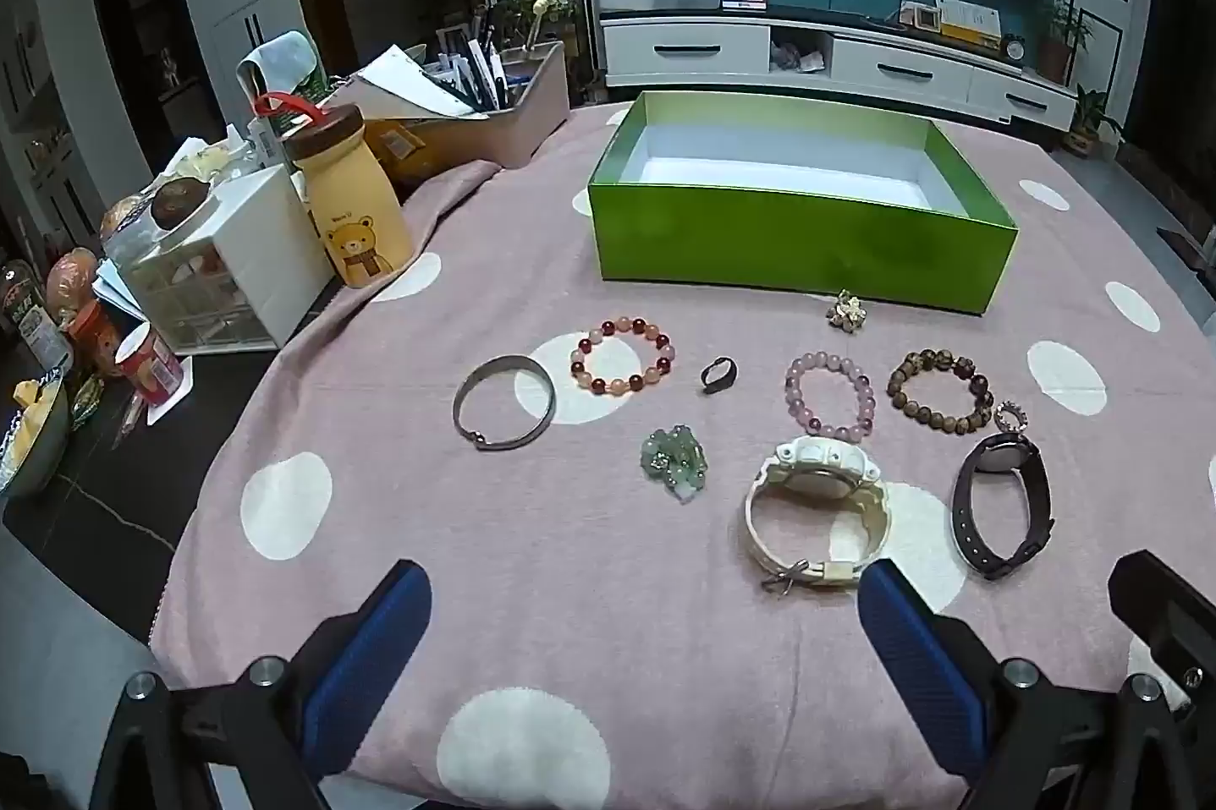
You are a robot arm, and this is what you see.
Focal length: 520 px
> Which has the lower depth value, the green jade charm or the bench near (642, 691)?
The bench.
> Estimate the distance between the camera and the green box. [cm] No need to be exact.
30 cm.
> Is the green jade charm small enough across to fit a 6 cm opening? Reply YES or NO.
YES.
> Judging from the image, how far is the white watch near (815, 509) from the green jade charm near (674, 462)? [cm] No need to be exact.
7 cm.
